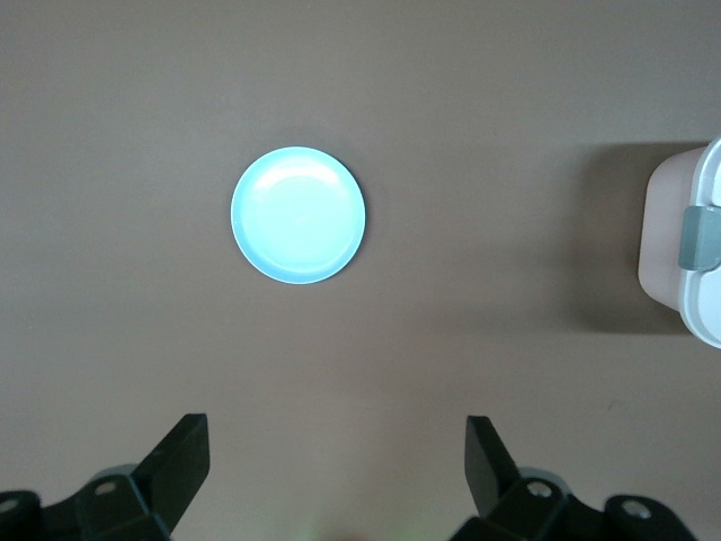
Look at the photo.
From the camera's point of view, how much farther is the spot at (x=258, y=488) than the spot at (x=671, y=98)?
About 13.6 cm
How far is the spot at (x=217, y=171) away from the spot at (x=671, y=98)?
About 60.7 cm
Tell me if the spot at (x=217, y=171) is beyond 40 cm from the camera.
Yes
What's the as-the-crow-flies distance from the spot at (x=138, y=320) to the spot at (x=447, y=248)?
About 47.1 cm
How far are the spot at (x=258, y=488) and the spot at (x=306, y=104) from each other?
About 58.5 cm
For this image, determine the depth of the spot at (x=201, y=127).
About 60.0 cm
